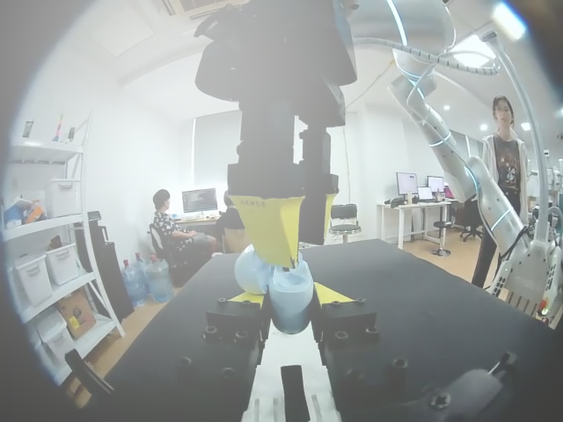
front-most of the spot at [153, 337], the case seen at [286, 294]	the case seen at [286, 294]
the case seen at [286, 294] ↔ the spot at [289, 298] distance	0.1 in
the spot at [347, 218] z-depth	81.7 in
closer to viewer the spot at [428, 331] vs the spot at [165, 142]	the spot at [428, 331]
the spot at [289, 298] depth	3.5 in
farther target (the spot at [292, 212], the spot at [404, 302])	the spot at [404, 302]
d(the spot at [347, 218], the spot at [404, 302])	73.3 in
